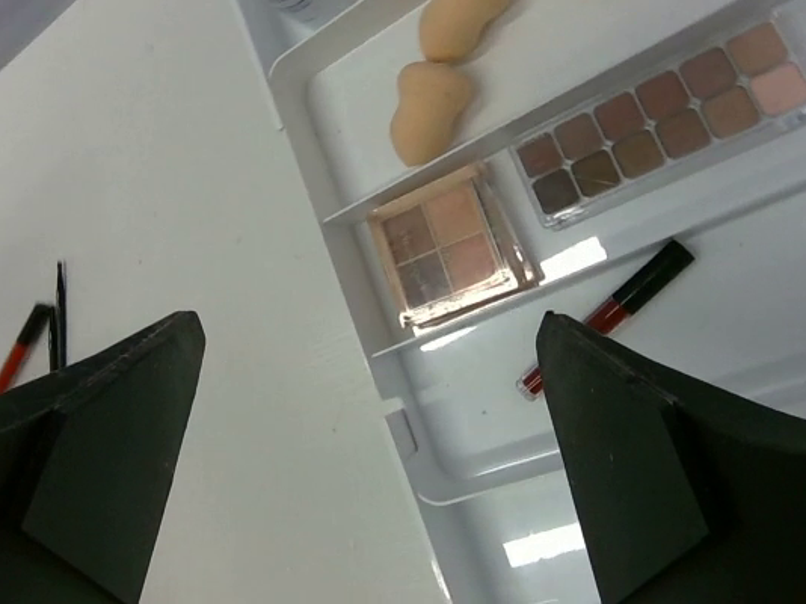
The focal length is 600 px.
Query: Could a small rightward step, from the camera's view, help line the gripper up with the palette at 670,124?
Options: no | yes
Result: yes
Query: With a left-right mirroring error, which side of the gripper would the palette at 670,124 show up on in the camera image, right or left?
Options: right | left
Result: left
